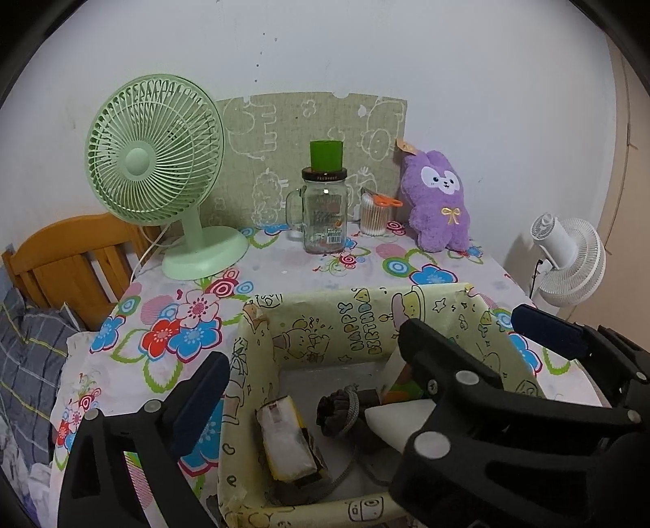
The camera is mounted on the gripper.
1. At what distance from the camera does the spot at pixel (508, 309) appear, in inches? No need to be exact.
It's roughly 12 inches from the lens.
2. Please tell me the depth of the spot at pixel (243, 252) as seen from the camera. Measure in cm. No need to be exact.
43 centimeters or so.
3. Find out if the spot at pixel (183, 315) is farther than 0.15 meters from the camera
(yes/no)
yes
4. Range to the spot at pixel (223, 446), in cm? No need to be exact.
9 centimeters from the camera.
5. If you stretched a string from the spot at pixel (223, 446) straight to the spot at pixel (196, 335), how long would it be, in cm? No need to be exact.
21 centimeters
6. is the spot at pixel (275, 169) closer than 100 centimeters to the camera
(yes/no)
yes
